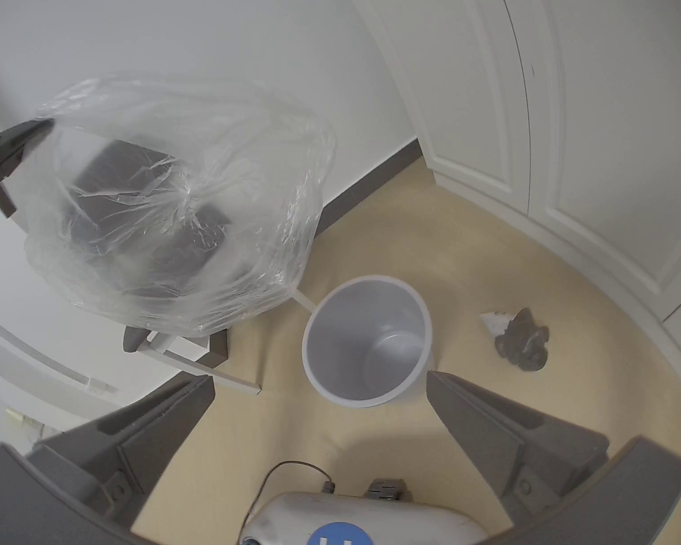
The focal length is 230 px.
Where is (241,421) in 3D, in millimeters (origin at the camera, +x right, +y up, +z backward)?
(-316, -497, -641)

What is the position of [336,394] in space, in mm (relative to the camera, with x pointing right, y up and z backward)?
(-3, -194, -343)

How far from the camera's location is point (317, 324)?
444 mm

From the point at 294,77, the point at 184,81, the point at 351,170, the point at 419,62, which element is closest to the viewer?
the point at 419,62

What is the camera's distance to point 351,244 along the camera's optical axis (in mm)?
869

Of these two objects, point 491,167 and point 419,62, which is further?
point 491,167

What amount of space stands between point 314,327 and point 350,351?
0.458 ft

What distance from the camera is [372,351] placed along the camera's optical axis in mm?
577

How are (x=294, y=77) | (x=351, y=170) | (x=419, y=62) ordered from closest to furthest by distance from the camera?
(x=419, y=62) < (x=294, y=77) < (x=351, y=170)

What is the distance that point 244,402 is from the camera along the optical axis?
68.0 centimetres

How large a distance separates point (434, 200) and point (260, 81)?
0.716 m

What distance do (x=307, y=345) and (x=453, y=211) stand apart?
2.070 ft

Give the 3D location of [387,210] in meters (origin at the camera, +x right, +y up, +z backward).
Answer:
(0.187, 0.241, -0.876)

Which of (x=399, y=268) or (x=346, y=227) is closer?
(x=399, y=268)

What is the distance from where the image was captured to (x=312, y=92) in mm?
642

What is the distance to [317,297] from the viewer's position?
0.793 metres

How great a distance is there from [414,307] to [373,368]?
24.7 cm

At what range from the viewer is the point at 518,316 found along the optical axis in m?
0.336

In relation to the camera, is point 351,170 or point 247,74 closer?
point 247,74

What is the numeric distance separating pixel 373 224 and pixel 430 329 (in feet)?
2.009

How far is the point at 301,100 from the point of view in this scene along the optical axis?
647 millimetres

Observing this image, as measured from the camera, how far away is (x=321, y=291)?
808mm

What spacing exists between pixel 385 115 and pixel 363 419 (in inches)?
39.99
